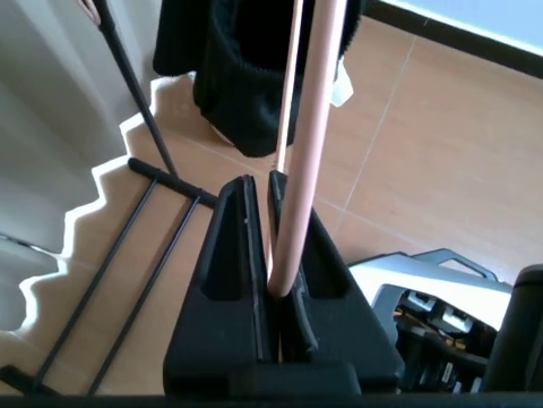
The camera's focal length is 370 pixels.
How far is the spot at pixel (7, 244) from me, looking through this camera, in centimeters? approx. 96.6 centimeters
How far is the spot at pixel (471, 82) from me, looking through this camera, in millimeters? approx. 1501 millimeters
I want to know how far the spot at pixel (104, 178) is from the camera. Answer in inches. approx. 51.2 inches
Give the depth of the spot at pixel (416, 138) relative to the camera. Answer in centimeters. approx. 140.7 centimeters
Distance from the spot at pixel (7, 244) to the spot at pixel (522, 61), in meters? approx. 1.884 meters
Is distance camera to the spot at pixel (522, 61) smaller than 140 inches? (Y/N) Y
